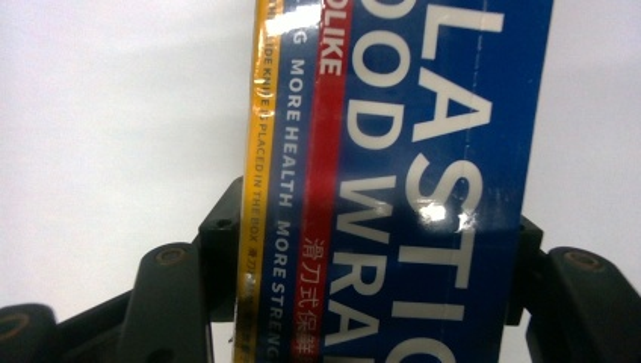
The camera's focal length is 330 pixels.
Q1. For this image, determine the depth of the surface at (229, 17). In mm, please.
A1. About 186 millimetres.

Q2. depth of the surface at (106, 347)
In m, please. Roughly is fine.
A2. About 0.07 metres.

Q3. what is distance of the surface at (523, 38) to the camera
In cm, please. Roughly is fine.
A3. About 6 centimetres.

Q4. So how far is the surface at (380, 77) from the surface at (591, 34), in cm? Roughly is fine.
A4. About 18 centimetres.

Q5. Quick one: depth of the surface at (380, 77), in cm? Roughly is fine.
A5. About 6 centimetres.

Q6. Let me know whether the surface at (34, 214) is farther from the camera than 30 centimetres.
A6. Nope.

